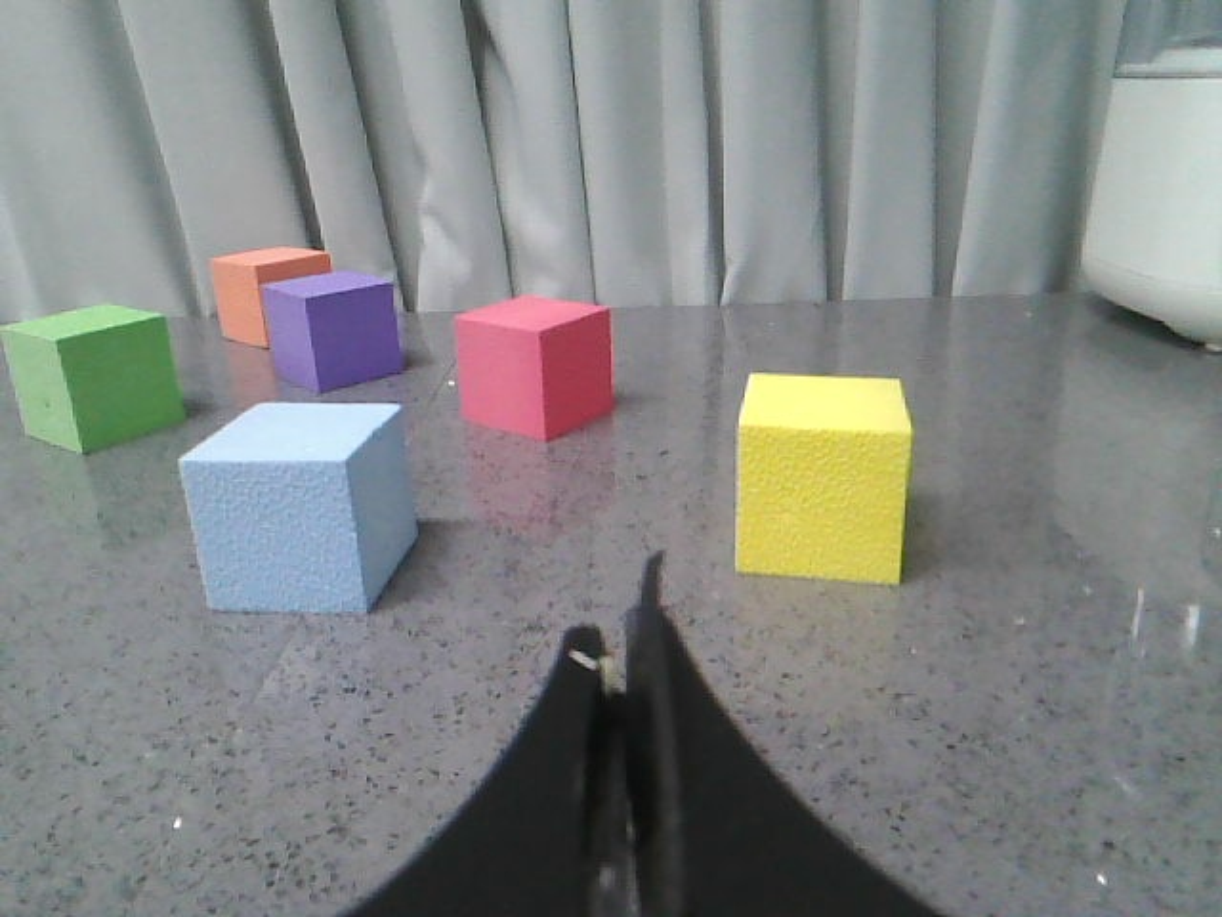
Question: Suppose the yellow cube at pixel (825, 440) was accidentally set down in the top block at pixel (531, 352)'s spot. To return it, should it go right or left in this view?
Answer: Right

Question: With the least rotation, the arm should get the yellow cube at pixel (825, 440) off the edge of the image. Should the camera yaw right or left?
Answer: Left

